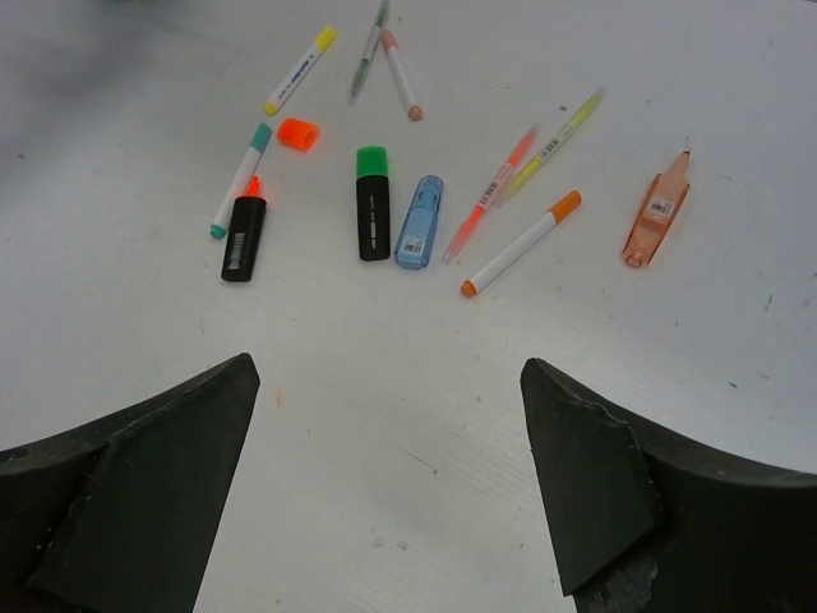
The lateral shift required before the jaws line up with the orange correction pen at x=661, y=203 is 194mm right.
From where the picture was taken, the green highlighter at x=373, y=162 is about 418mm away.
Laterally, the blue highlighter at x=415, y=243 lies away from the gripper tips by 10mm right.
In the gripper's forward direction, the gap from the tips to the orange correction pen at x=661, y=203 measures 218mm.
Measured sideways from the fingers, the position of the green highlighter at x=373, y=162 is 25mm left.
